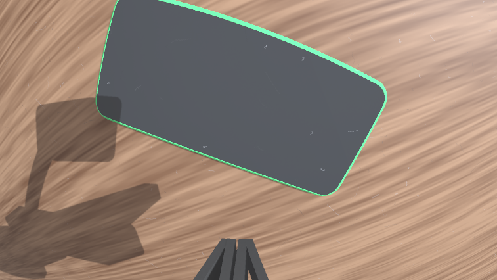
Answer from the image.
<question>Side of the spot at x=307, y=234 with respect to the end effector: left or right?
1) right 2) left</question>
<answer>1) right</answer>
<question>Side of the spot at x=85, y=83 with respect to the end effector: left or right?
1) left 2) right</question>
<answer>1) left</answer>
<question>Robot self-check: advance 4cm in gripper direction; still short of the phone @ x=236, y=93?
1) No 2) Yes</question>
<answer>2) Yes</answer>
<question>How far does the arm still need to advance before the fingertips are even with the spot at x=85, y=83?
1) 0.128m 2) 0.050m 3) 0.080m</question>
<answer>3) 0.080m</answer>
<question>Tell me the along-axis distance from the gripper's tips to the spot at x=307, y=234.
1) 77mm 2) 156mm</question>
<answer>1) 77mm</answer>
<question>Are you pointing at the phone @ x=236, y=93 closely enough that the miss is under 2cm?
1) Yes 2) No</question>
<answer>2) No</answer>
